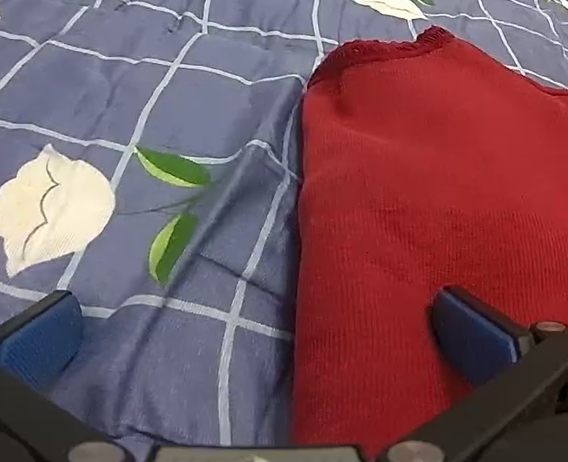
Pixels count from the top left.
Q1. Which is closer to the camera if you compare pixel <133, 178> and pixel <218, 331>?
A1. pixel <218, 331>

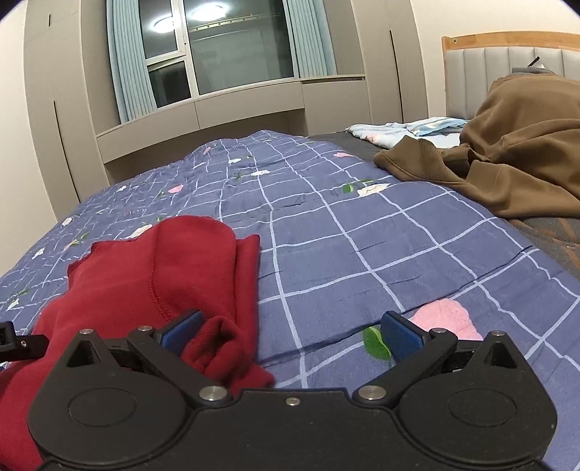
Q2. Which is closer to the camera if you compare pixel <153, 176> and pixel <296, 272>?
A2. pixel <296, 272>

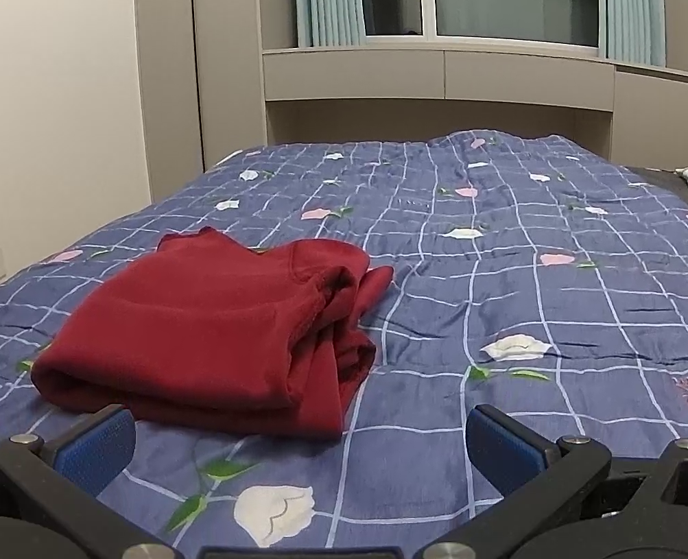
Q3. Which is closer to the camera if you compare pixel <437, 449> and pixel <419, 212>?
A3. pixel <437, 449>

